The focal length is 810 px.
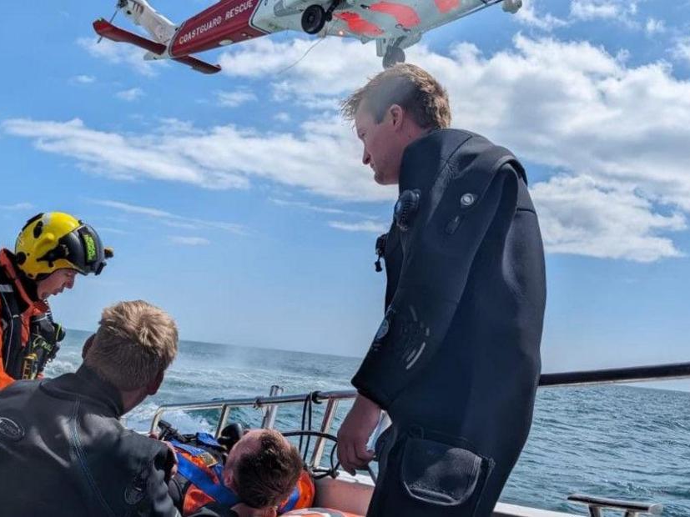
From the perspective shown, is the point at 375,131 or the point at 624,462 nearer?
the point at 375,131

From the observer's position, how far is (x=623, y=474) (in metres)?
8.27

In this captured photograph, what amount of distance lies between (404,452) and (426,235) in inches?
14.4

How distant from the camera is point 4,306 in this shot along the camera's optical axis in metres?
2.81

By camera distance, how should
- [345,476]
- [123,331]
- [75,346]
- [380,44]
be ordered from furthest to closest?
[75,346]
[380,44]
[345,476]
[123,331]

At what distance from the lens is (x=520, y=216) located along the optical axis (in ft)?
4.89

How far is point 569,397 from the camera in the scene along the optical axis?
96.1ft

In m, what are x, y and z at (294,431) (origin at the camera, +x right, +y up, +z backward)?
(-0.18, -0.64, -2.98)

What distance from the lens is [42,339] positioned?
3.09 m

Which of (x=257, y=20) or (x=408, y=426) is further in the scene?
(x=257, y=20)

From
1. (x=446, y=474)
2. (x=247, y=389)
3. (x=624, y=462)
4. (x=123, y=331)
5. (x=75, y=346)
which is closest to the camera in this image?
(x=446, y=474)

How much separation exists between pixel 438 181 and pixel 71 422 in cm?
81

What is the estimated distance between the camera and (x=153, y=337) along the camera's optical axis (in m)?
1.67

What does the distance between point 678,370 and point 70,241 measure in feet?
6.87

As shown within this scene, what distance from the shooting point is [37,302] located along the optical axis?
3.00 m

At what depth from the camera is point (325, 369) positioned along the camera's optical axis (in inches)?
2171

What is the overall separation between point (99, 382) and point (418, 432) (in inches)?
25.5

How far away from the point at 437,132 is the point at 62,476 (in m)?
0.94

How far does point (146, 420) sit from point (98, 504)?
3245mm

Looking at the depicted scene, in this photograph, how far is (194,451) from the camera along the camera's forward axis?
291cm

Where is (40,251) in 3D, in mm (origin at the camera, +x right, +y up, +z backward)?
(-1101, 26, -2918)

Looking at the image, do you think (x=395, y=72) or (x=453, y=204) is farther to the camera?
(x=395, y=72)

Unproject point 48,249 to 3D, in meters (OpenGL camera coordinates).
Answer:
(-1.08, 0.03, -2.93)
